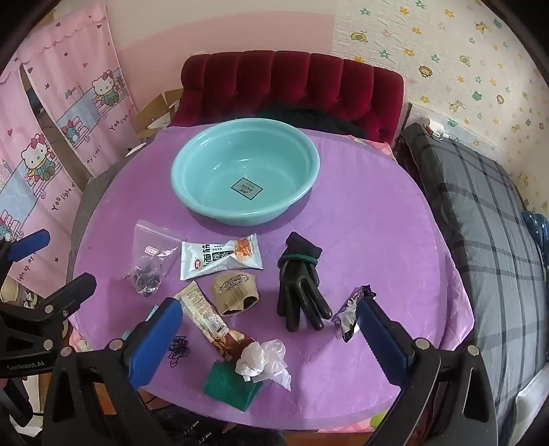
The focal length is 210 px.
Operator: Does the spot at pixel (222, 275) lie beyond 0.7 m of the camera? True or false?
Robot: false
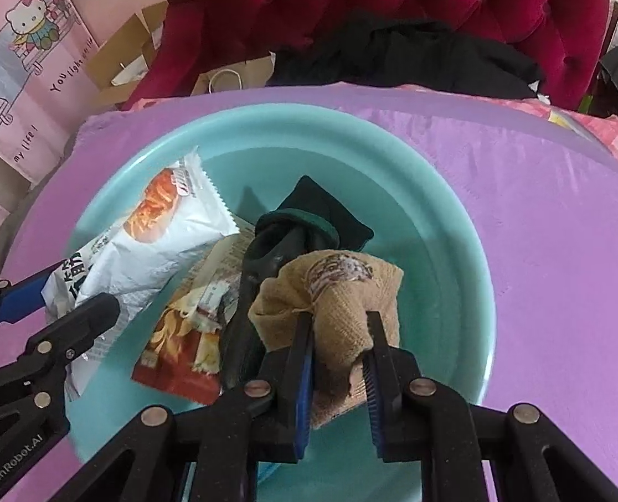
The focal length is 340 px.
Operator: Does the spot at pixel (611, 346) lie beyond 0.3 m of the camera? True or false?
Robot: false
